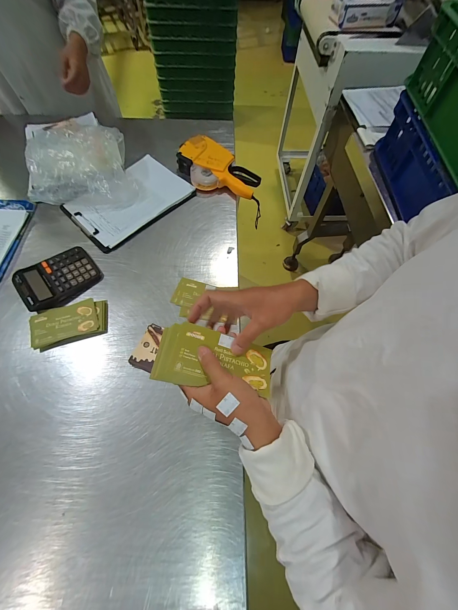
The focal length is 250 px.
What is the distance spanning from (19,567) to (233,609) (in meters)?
0.330

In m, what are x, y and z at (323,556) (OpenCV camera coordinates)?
(0.092, 0.245, 0.241)

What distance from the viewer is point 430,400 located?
171 mm

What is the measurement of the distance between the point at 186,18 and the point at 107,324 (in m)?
2.236

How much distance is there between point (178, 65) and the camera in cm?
190.0

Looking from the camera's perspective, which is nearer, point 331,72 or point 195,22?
point 331,72

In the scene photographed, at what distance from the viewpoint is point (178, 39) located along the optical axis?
1.766 m

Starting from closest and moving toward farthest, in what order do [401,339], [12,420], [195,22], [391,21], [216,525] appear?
[401,339], [216,525], [12,420], [391,21], [195,22]

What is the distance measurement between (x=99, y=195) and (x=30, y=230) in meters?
0.197

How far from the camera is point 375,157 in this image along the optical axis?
29.46 inches

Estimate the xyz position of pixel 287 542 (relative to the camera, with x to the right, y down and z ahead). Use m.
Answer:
(0.060, 0.244, 0.254)

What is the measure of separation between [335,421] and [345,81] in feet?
4.018

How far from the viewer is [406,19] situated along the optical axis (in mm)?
912

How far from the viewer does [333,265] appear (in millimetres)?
361

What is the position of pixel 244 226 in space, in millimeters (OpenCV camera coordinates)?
(105, -531, 1675)

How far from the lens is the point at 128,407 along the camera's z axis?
0.477 metres

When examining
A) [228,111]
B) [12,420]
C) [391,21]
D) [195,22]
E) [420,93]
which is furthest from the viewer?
[228,111]

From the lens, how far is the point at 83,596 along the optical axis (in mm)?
365

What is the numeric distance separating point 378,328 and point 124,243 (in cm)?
59.6

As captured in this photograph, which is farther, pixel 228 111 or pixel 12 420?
pixel 228 111

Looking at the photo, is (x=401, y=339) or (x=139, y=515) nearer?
(x=401, y=339)

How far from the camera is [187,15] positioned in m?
1.628

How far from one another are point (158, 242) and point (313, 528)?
1.981ft
